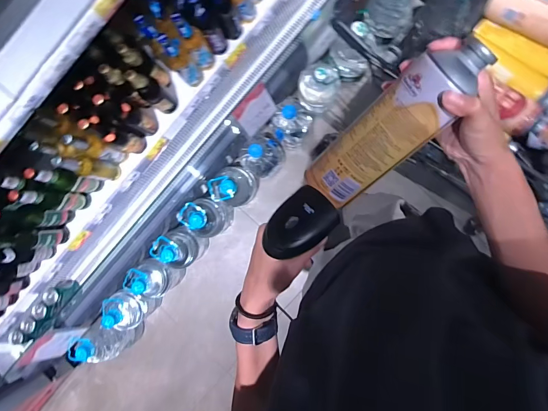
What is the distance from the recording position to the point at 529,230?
38.5 centimetres

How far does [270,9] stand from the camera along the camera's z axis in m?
1.16

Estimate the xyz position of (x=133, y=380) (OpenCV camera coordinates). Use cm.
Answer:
(-68.7, 85.9, 164.6)

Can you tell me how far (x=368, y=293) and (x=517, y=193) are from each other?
0.21 meters

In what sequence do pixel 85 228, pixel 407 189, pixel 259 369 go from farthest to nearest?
pixel 407 189, pixel 85 228, pixel 259 369

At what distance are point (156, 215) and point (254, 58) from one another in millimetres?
715

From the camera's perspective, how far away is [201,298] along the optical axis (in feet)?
5.32

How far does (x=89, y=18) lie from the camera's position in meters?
0.77

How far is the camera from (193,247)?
139.0 centimetres

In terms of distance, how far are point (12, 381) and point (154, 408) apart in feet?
2.15

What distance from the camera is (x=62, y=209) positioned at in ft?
3.71

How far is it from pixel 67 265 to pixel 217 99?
86.5 centimetres

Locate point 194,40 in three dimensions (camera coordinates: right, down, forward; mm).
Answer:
(-247, -511, 1036)

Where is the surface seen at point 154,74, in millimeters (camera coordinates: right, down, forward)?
(-381, -417, 1065)

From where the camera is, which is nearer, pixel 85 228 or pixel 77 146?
pixel 77 146

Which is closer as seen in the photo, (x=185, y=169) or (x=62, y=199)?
(x=62, y=199)

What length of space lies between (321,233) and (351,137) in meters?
0.13

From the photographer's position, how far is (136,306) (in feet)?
4.67

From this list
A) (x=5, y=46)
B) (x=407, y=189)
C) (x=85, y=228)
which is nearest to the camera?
(x=5, y=46)

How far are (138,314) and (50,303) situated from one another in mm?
331

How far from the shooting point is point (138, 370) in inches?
64.90

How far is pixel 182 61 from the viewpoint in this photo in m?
1.04

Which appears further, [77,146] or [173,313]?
[173,313]
